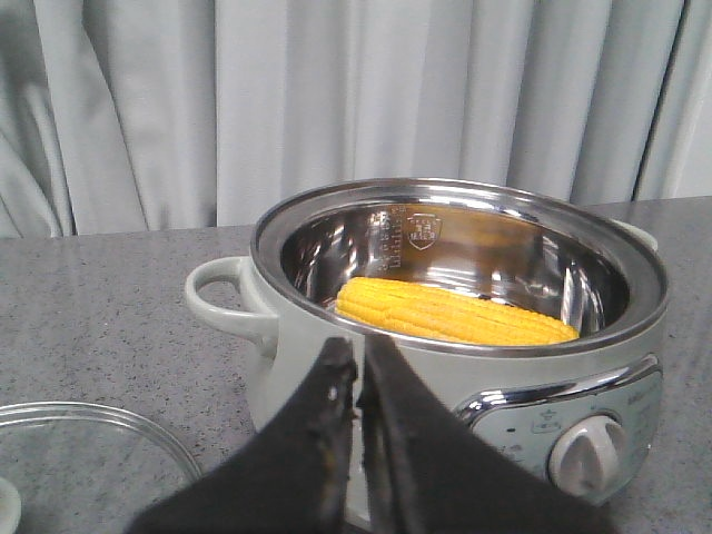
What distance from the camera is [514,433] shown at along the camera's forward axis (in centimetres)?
23.9

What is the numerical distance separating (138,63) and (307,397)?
0.62 metres

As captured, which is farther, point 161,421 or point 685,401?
point 685,401

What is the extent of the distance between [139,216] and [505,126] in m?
0.49

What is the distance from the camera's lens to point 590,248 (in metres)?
0.37

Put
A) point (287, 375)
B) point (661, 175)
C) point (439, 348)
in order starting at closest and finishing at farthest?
1. point (439, 348)
2. point (287, 375)
3. point (661, 175)

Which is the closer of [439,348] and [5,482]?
[439,348]

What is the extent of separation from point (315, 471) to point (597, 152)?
2.845 feet

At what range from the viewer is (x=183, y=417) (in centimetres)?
38.9

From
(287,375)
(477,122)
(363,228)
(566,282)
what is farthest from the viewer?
(477,122)

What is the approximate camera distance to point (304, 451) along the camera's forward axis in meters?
0.07

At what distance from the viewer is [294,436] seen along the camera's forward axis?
0.07 meters

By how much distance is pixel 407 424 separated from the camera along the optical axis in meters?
0.08

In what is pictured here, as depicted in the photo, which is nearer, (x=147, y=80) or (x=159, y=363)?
(x=159, y=363)

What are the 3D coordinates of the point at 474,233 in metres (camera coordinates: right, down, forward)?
(0.092, -0.009, 0.429)

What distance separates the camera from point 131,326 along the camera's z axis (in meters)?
0.49

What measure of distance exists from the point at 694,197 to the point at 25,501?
3.170 ft

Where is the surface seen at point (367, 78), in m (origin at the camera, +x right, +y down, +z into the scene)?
(0.013, -0.204, 0.674)

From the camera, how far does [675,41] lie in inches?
30.92

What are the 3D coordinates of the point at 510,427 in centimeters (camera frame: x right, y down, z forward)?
(6.6, 7.9, 23.8)

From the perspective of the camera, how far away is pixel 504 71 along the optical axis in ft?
2.33

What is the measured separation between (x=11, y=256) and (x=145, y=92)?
0.23 metres

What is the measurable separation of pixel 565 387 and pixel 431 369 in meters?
0.06
